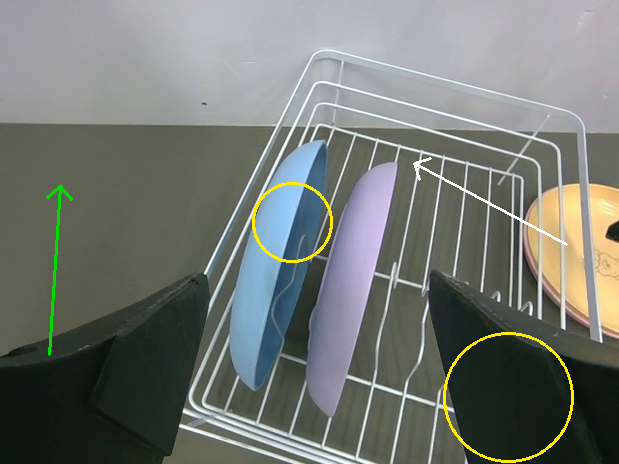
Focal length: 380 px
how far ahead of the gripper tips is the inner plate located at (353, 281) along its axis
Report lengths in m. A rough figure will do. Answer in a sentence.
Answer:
In the gripper's forward direction, the gap from the tips to the inner plate located at (353, 281) measures 0.04m.
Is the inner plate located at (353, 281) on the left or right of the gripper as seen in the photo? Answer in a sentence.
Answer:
For alignment with the inner plate located at (353, 281), the direction of travel is right.
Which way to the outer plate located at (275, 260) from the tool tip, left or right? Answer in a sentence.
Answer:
To bring the tool in line with the outer plate located at (275, 260), nudge it left.
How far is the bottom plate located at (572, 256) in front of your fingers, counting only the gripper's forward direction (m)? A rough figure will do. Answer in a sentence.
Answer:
The gripper's remaining advance to be level with the bottom plate located at (572, 256) is 0.18m.
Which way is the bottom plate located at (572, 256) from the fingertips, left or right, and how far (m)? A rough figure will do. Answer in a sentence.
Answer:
For the fingers to line up with the bottom plate located at (572, 256), the hand should shift 0.30m to the right.
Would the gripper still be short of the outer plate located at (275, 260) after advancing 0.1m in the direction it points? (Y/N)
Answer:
N
